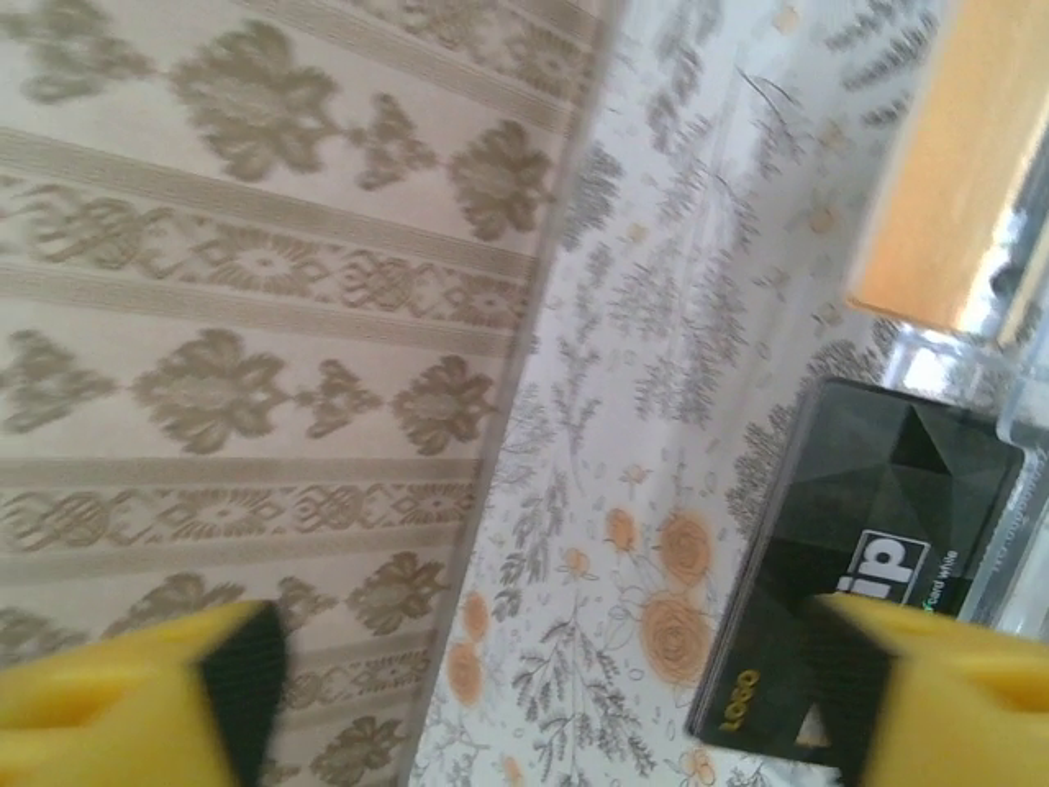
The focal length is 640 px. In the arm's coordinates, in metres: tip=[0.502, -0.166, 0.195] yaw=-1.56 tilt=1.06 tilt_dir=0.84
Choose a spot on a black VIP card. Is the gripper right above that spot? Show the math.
Black VIP card: pixel (894, 482)
Spot straight below the gripper: (778, 591)
Gap right in the picture ~ 0.017 m
Gap up in the picture ~ 0.022 m
Picture right, in the arm's axes = (cos(yaw), sin(yaw)) = (cos(-1.56), sin(-1.56)) = (0.011, -1.000)
Picture up, in the arm's axes = (-sin(yaw), cos(yaw)) = (1.000, 0.011)
Move = gap right * picture right + gap up * picture up = 0.017 * (0.011, -1.000) + 0.022 * (1.000, 0.011) = (0.022, -0.017) m
Goal = tip + move = (0.502, -0.166) + (0.022, -0.017) = (0.524, -0.183) m
Distance to move = sqrt(0.022**2 + (-0.017)**2) = 0.028 m
Lined up (within 0.02 m)? 0.028 >= 0.02, so no
